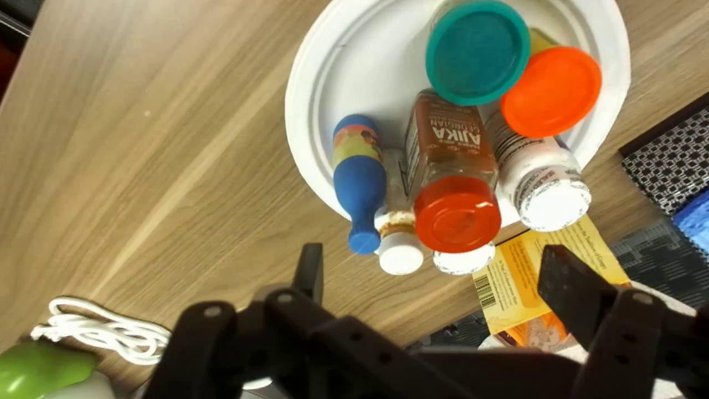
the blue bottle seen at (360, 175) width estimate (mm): 31
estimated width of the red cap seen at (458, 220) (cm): 4.1
